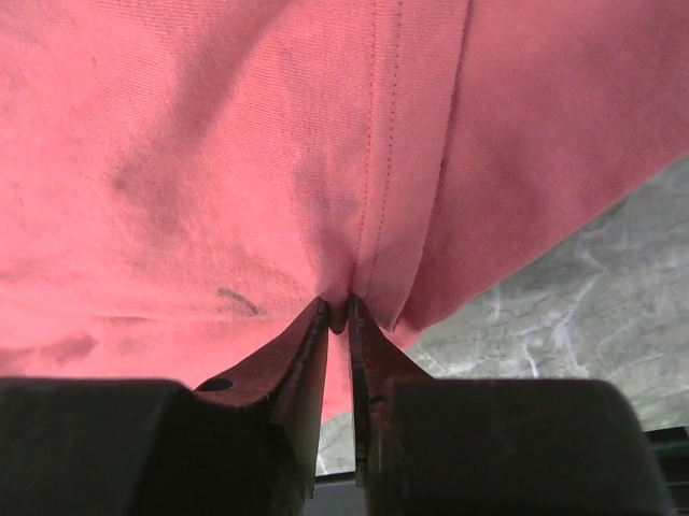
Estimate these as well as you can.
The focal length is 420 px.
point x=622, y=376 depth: 14.9 centimetres
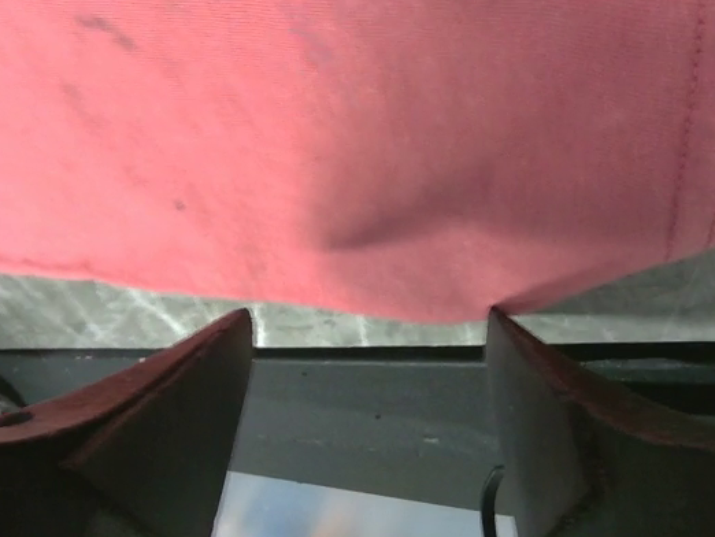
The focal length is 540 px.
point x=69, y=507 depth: 6.6 centimetres
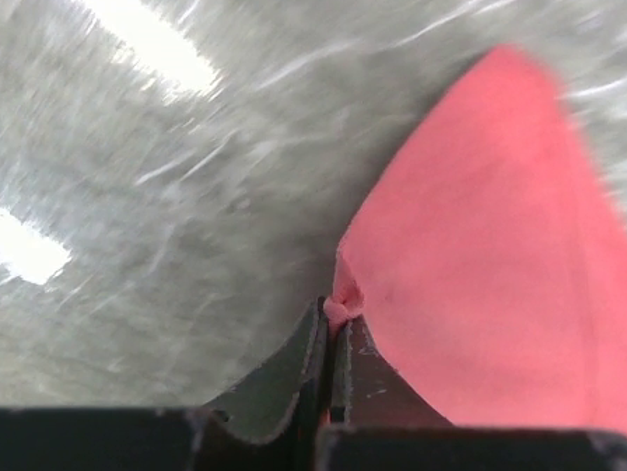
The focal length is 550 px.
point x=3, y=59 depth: 18.7 centimetres
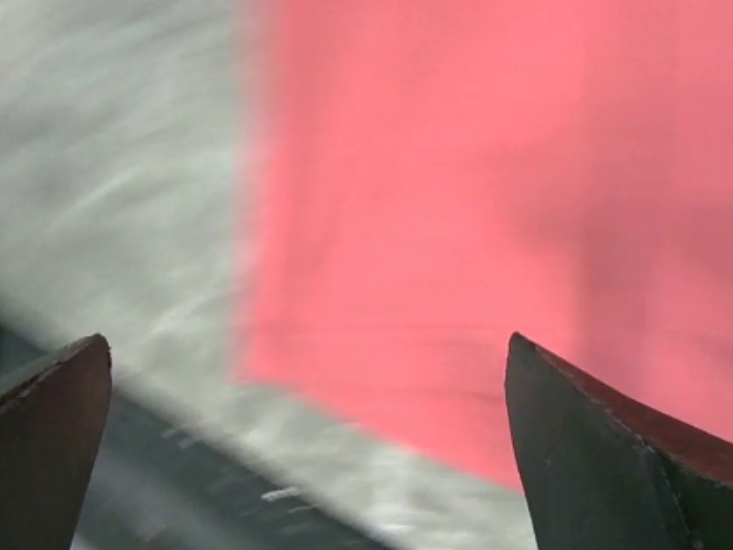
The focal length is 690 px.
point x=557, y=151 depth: 21.7 centimetres
